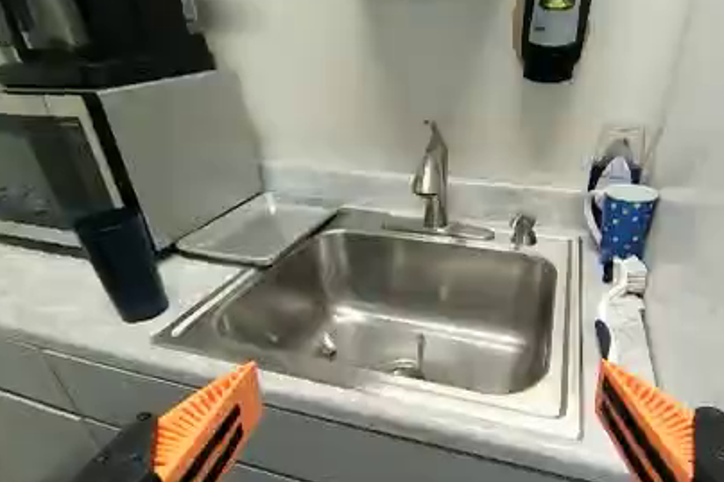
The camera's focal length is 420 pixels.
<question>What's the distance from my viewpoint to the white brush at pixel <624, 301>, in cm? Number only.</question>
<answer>67.8</answer>
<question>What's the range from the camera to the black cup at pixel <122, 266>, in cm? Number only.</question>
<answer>60.7</answer>
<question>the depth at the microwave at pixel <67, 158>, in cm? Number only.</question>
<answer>69.2</answer>
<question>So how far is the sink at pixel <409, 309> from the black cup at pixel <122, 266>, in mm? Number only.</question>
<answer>536</answer>
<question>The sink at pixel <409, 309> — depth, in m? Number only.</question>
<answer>0.955</answer>
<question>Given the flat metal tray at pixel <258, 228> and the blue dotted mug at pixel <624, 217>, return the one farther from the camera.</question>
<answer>flat metal tray</answer>
